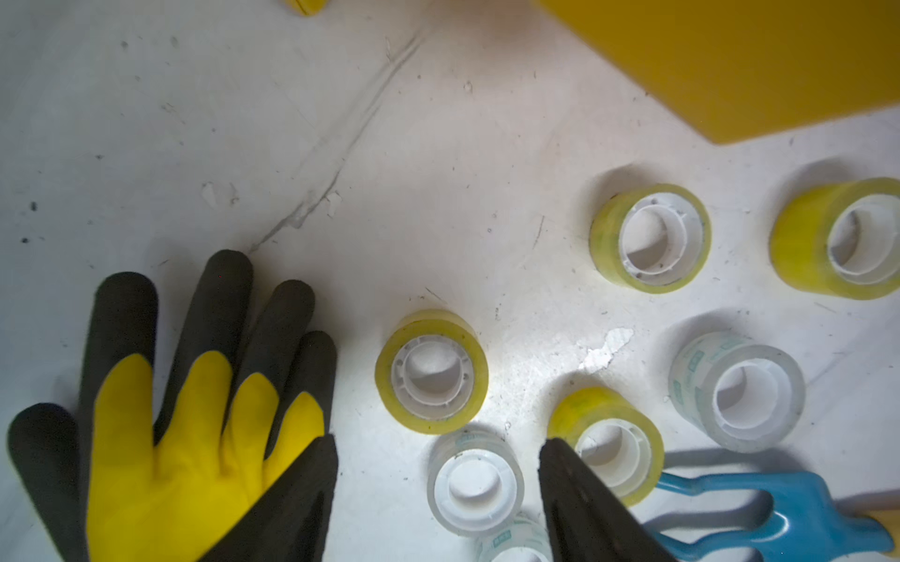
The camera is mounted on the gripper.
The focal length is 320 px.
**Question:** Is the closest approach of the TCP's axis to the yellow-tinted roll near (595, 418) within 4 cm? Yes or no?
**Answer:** no

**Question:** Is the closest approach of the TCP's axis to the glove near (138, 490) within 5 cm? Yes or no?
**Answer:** no

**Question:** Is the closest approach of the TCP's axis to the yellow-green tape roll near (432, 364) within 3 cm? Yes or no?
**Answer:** yes

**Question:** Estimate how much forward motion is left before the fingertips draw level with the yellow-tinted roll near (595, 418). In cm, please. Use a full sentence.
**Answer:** To be level with the yellow-tinted roll near (595, 418), the gripper must still advance 3.5 cm.

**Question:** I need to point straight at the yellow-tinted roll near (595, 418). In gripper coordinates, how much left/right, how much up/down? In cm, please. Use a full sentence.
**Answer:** The sideways and vertical offset from the gripper's axis to the yellow-tinted roll near (595, 418) is 6.7 cm to the right and 2.7 cm down.

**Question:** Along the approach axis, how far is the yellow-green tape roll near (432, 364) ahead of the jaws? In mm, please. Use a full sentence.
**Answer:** In the gripper's forward direction, the gap from the tips to the yellow-green tape roll near (432, 364) measures 56 mm.

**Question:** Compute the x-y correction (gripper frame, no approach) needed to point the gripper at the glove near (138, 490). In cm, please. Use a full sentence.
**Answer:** The sideways and vertical offset from the gripper's axis to the glove near (138, 490) is 11.9 cm to the left and 3.7 cm down.

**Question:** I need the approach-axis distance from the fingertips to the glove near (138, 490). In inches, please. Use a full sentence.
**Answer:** The approach depth from the fingertips to the glove near (138, 490) is about 0.5 in.

